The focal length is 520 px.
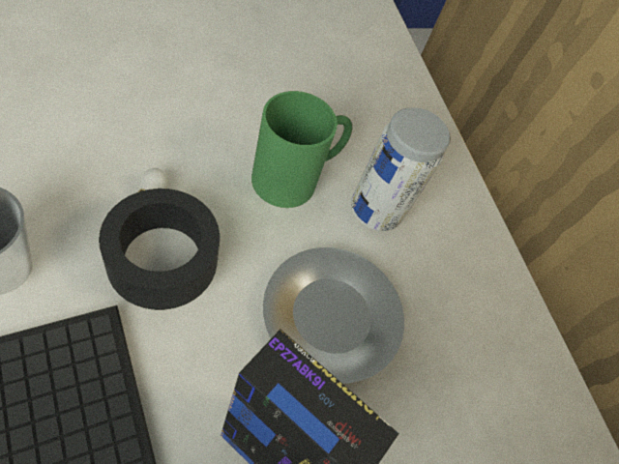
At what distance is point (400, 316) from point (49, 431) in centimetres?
33.6

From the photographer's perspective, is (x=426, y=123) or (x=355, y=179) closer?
(x=426, y=123)

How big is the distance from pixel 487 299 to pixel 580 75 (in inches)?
12.33

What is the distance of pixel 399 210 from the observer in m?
0.566

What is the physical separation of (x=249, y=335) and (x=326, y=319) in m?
0.081

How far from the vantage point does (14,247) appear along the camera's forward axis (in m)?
0.428

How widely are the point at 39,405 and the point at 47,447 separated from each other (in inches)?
1.37

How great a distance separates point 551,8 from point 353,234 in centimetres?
41.1

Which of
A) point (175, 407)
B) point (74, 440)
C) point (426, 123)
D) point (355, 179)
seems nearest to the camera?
point (74, 440)

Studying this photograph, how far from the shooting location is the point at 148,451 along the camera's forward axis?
42.5 cm

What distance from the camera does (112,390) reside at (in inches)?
17.37

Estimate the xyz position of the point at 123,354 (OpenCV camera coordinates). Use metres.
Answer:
(-0.167, 0.110, 0.461)

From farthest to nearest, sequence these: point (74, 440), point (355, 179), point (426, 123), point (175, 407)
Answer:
point (355, 179) → point (426, 123) → point (175, 407) → point (74, 440)

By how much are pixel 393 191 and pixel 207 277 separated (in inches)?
8.16

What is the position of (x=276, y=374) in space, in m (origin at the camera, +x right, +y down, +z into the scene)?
(-0.019, 0.082, 0.299)

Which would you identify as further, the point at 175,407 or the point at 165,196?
the point at 165,196

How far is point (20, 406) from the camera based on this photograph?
1.378 feet

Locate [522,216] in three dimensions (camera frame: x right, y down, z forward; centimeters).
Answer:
(31.9, -2.4, 78.9)

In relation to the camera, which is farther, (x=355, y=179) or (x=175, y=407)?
(x=355, y=179)

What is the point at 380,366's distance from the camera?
0.504m

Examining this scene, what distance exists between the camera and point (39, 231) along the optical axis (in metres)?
0.521

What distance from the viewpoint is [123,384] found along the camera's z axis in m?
0.445

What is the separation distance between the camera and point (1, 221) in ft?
1.571
